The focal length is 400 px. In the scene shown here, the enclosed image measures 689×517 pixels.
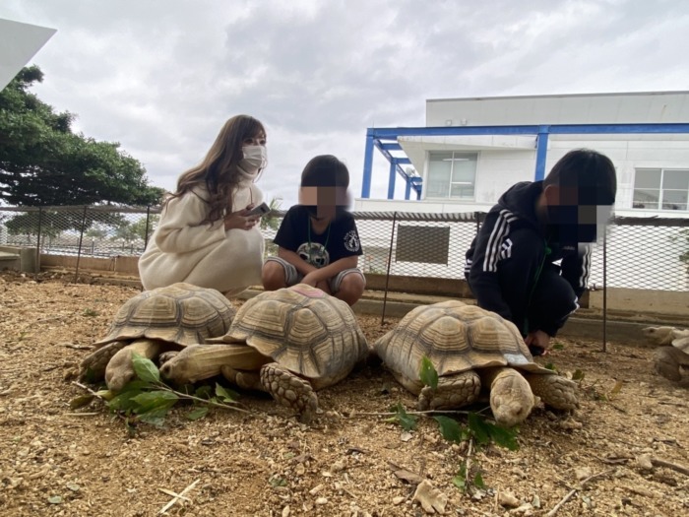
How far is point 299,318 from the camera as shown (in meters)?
1.59

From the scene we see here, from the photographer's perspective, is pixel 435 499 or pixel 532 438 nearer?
pixel 435 499

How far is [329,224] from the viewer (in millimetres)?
2604

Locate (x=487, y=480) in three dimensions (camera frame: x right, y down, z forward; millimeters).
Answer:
(390, 603, 1077)

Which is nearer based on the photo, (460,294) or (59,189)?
(460,294)

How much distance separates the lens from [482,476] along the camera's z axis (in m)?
1.09

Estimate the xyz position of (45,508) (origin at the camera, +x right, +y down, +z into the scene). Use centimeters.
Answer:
(-68, 57, 91)

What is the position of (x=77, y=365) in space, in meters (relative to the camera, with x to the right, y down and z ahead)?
(-1.17, 0.47, 1.73)

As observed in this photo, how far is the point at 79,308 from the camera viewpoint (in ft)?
10.1

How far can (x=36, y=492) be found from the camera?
95cm

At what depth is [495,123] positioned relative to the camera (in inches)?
618

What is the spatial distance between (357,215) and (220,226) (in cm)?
173

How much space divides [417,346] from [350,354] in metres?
0.31

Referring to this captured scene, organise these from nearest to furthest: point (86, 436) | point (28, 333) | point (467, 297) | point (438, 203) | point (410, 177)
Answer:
point (86, 436), point (28, 333), point (467, 297), point (438, 203), point (410, 177)

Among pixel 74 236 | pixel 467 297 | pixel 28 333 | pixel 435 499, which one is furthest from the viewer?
pixel 74 236

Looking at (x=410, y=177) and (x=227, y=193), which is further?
(x=410, y=177)

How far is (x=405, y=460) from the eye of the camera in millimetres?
1158

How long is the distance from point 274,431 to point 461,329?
2.61 feet

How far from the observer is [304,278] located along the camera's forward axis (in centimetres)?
238

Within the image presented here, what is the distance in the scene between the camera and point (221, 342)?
1.54 metres

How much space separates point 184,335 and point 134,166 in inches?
682

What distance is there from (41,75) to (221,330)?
707 inches

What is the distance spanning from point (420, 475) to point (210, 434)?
66cm
